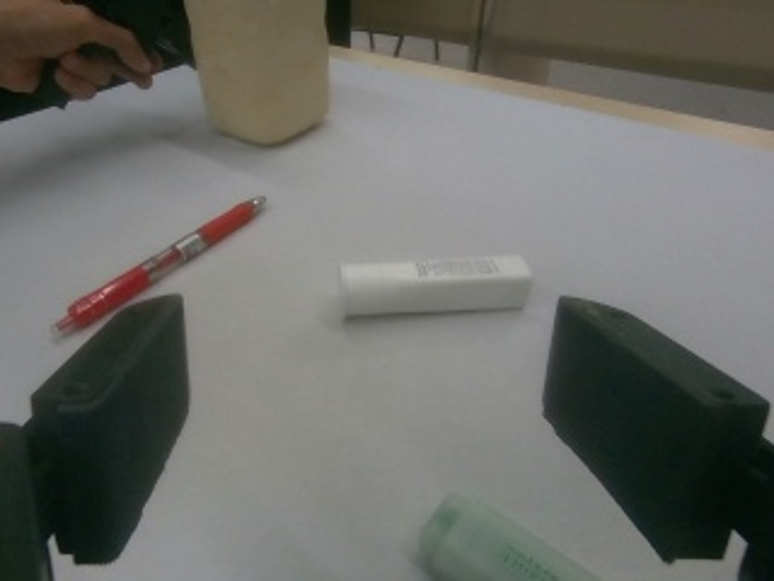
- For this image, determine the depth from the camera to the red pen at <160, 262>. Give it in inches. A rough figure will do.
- 11 inches.
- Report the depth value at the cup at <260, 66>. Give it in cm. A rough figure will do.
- 37 centimetres.
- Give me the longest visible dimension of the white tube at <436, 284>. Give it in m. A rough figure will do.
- 0.09 metres.
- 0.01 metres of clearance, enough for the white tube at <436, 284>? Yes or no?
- No.
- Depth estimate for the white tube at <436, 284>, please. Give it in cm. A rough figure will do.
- 24 centimetres.
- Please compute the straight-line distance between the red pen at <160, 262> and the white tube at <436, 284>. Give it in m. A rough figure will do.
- 0.15 metres.
